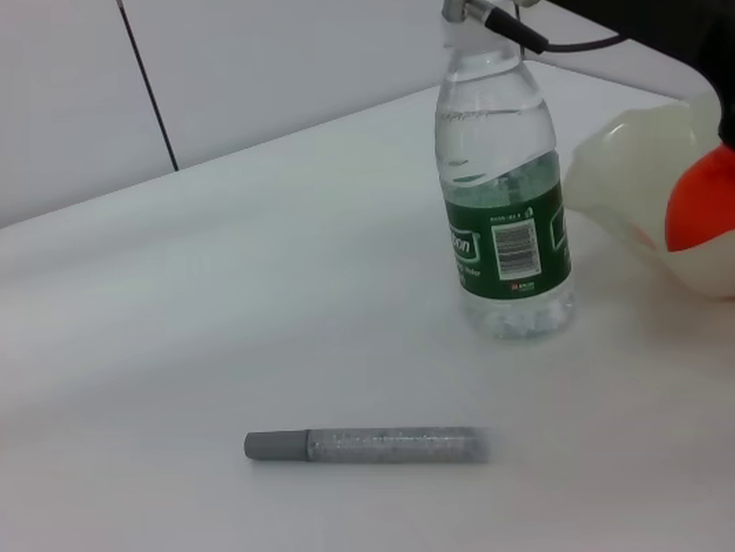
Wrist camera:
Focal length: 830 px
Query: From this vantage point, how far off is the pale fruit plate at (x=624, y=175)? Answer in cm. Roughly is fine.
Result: Around 52 cm.
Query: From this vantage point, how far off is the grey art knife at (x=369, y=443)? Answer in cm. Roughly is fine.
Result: Around 38 cm.
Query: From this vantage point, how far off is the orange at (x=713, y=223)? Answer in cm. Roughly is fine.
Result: Around 43 cm.
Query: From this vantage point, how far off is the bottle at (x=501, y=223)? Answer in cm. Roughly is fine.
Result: Around 41 cm.
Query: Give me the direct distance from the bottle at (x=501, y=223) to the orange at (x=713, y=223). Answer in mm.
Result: Roughly 111 mm in a straight line.
